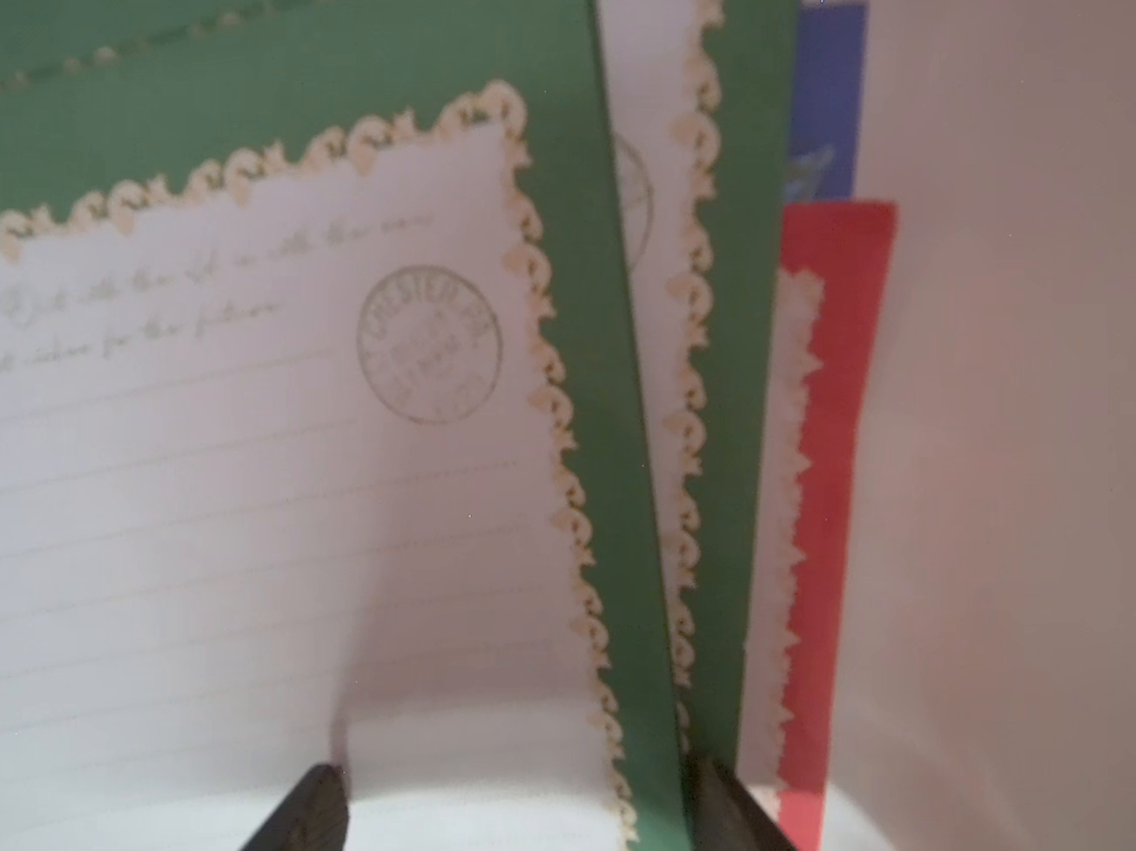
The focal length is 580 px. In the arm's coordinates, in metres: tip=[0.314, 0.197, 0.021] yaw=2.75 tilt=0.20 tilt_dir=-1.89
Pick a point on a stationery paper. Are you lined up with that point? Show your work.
Stationery paper: pixel (182, 505)
Where the gripper would land: (527, 762)
Gap right in the image: about -0.051 m
Gap up in the image: about 0.046 m
Image right, in the arm's axes = (cos(yaw), sin(yaw)) = (cos(2.75), sin(2.75)) = (-0.924, 0.382)
Image up, in the arm's axes = (-sin(yaw), cos(yaw)) = (-0.382, -0.924)
Move = gap right * image right + gap up * image up = -0.051 * (-0.924, 0.382) + 0.046 * (-0.382, -0.924) = (0.030, -0.062) m
Target = tip + move = (0.314, 0.197) + (0.030, -0.062) = (0.344, 0.135) m
Distance to move = sqrt(0.030^2 + (-0.062)^2) = 0.069 m
Lined up (within 0.02 m)? 0.069 >= 0.02, so no
